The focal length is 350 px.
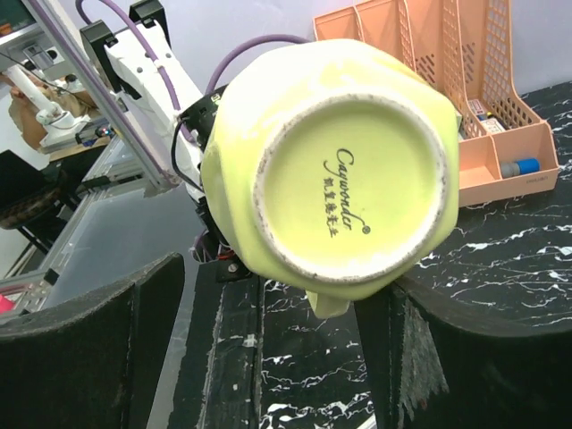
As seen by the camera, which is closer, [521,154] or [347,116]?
[347,116]

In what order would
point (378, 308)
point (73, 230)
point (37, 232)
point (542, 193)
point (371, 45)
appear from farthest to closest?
point (37, 232) → point (73, 230) → point (371, 45) → point (542, 193) → point (378, 308)

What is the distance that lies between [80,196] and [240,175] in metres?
1.190

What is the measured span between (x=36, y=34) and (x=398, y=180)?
103.6 centimetres

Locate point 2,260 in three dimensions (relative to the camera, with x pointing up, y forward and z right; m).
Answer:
(-0.261, 2.129, -1.743)

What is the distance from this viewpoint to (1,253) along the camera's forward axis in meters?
2.134

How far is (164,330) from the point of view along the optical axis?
11.9 cm

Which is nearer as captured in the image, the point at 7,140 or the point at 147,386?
the point at 147,386

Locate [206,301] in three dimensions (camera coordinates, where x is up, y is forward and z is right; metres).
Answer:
(-0.146, 0.612, -0.139)

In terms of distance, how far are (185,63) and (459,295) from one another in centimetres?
68.1

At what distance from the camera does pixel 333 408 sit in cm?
42.7

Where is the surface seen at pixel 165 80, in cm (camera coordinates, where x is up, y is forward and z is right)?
(14.5, 37.0, -12.8)

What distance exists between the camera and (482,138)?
568mm

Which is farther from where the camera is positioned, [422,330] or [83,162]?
[83,162]

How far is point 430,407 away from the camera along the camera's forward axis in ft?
0.258

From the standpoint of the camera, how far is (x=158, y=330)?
0.378ft

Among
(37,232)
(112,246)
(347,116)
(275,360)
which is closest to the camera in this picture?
(347,116)

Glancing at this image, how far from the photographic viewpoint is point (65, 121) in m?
1.399

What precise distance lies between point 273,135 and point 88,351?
64mm

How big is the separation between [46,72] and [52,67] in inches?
0.99

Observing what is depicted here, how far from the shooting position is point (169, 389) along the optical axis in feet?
1.678

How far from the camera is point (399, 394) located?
0.309ft

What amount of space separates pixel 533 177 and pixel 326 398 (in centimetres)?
45.7
